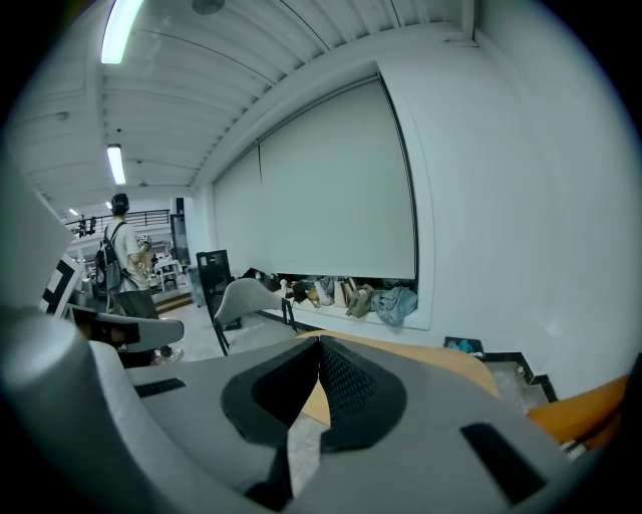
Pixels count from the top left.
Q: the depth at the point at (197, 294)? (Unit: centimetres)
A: 259
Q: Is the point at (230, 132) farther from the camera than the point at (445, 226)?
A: Yes
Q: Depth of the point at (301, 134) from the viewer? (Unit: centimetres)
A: 148
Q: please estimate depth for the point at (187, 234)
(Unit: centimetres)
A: 390
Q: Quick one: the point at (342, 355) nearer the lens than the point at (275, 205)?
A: Yes
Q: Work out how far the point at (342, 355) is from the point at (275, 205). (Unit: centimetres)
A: 204
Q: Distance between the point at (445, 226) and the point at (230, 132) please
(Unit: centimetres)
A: 311
